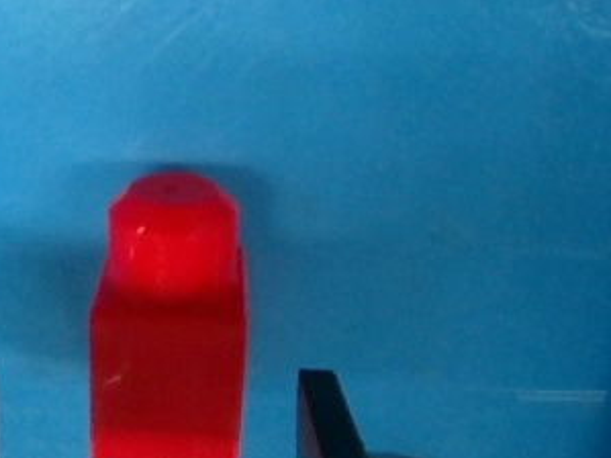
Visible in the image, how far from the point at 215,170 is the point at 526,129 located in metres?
0.068

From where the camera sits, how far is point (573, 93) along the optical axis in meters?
0.176

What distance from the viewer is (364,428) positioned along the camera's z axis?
0.209 metres

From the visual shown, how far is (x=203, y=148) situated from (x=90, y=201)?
0.028 metres

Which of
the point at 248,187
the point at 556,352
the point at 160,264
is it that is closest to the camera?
the point at 160,264

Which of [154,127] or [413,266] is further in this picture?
[413,266]

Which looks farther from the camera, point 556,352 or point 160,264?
point 556,352

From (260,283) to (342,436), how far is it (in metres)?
0.058

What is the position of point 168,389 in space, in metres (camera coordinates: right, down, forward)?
(-0.028, 0.032, 0.160)

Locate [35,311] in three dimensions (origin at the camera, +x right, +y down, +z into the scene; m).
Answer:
(-0.064, 0.020, 0.186)

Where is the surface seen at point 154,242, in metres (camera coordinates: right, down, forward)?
(-0.029, 0.003, 0.152)

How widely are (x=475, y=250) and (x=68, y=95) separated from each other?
0.098 metres

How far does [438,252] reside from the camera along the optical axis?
189 millimetres

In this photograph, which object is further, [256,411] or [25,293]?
[256,411]

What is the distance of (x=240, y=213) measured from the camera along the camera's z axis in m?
0.180

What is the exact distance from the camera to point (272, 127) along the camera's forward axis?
17.2 centimetres

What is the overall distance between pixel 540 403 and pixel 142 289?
0.108 meters

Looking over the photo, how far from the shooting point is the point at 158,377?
0.158 m

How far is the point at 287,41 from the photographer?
16.4 cm

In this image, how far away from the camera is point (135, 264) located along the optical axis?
0.154m

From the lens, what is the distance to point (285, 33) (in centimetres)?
16.3

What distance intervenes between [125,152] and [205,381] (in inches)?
2.04

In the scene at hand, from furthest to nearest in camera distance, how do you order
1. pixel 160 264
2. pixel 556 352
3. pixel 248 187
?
pixel 556 352
pixel 248 187
pixel 160 264
